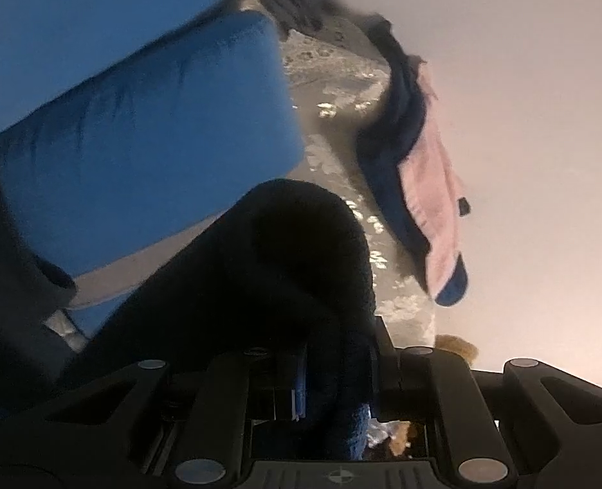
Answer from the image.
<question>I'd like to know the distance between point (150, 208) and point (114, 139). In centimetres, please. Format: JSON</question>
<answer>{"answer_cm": 8.0}</answer>
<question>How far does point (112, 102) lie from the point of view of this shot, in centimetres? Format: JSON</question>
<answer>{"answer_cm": 39.7}</answer>
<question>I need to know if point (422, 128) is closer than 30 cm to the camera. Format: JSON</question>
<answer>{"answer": false}</answer>
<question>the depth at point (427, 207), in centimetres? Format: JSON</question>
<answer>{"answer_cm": 64.5}</answer>
